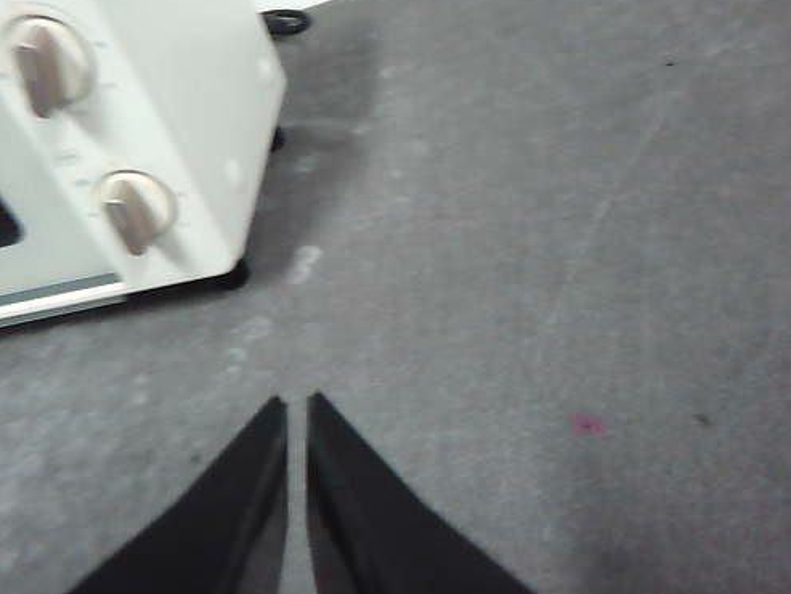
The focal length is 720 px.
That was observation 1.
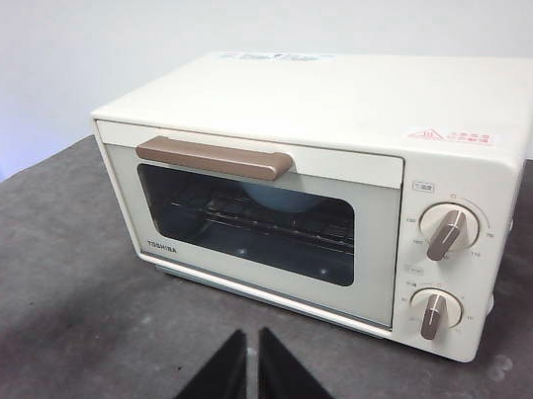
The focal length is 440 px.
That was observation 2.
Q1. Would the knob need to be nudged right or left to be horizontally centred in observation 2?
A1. Left.

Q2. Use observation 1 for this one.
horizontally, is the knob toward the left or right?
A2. Left.

